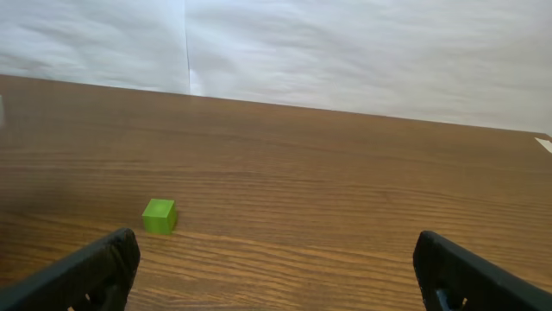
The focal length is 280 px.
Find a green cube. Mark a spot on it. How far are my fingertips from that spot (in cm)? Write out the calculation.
Where the fingertips would meet: pixel (275, 245), depth ~ 9.9 cm
Green cube: pixel (159, 212), depth ~ 30.3 cm
Forward = object depth - fingertip depth = 30.3 - 9.9 = 20.4 cm
Right of the fingertips ~ -12.4 cm
Down from the fingertips ~ 2.8 cm
Total distance = sqrt(forward**2 + right**2 + down**2) = sqrt(20.4**2 + (-12.4)**2 + 2.8**2) = 24.0 cm
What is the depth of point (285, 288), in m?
0.267
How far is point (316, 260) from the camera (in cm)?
29.6
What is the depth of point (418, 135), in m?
0.568
